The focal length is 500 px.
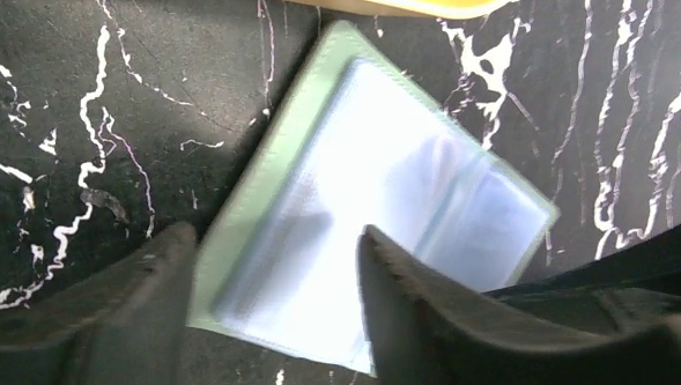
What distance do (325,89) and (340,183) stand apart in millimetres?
33

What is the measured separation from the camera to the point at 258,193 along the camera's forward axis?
156mm

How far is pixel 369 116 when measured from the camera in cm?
17.0

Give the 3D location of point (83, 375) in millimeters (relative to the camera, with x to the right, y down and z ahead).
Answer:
(-36, 25, 66)

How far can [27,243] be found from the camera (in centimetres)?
12.0

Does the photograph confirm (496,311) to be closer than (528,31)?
Yes

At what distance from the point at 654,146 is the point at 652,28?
2.83 inches

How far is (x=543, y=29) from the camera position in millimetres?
213

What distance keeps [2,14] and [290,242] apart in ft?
0.34

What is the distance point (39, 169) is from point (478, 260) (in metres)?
0.18

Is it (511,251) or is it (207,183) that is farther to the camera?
(511,251)

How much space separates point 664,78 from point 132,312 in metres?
0.30

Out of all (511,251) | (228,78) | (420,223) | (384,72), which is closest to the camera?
(228,78)

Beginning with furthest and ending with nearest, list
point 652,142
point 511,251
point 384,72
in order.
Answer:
point 652,142
point 511,251
point 384,72

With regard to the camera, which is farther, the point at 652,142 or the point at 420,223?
the point at 652,142

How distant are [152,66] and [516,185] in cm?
16.7

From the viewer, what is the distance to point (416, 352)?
3.54 inches

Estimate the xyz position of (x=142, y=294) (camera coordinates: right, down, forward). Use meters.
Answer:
(-0.039, 0.020, 0.094)

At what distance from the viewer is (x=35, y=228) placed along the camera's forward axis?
4.75 inches

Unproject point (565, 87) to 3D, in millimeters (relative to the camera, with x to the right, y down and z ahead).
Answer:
(100, -48, 235)

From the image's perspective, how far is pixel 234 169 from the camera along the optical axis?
149 millimetres

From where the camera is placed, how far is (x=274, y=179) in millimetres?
158

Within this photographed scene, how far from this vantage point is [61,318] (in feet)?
0.24
